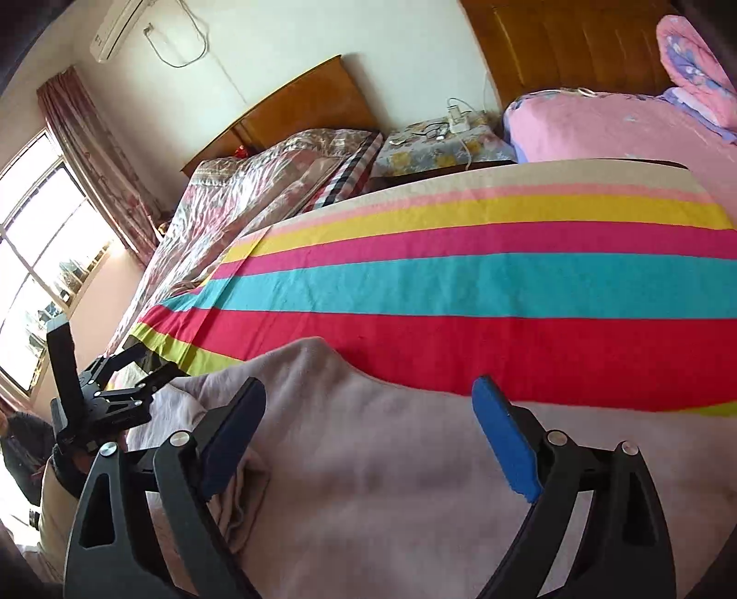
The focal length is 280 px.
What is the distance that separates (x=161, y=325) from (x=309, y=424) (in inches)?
19.92

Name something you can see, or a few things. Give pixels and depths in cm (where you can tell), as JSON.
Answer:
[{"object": "pants", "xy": [369, 484], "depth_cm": 15.4}, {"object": "window", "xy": [42, 258]}, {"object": "person", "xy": [19, 452]}]

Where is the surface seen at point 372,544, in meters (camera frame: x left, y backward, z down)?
(-0.001, -0.126, 0.144)

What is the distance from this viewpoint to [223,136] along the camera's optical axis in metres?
1.388

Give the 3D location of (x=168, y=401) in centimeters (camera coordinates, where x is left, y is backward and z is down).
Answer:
(24.8, -26.8, 11.9)

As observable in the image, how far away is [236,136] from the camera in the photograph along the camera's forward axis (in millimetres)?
1395

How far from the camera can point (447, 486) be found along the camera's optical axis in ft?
0.439

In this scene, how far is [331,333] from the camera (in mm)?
261

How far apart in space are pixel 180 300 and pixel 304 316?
1.520 ft

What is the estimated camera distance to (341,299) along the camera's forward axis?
0.926 feet

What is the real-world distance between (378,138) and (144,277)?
1531 millimetres

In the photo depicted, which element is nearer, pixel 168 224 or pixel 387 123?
pixel 387 123

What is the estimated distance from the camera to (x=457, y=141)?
2.906ft

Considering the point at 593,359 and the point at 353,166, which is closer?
the point at 593,359

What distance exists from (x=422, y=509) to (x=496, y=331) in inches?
5.13

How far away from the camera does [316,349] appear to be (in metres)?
0.225

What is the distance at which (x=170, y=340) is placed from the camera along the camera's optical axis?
422 millimetres
